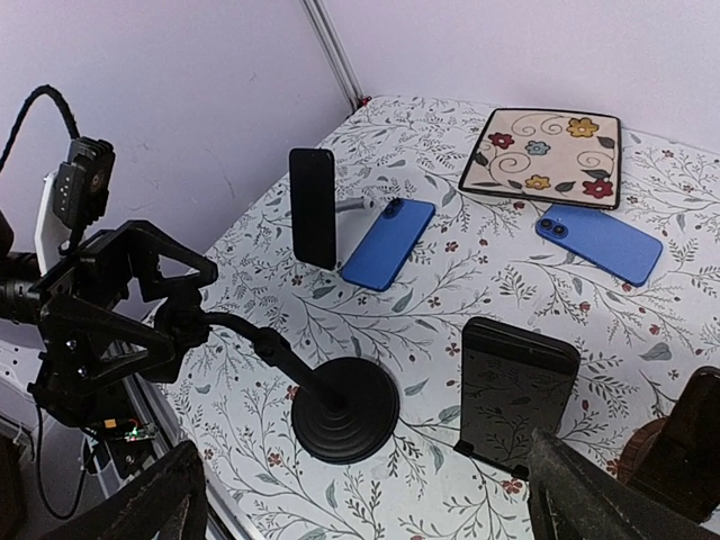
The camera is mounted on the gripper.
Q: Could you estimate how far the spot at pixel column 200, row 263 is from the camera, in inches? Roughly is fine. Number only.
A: 11
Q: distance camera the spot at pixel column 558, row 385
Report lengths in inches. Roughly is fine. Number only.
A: 7
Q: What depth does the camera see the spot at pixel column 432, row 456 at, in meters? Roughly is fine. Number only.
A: 0.31
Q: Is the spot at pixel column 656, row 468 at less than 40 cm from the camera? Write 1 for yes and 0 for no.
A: 1
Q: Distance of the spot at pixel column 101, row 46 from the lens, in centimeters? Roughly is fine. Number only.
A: 45
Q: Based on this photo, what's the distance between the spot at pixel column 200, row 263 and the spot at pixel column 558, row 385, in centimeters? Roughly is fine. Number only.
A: 25
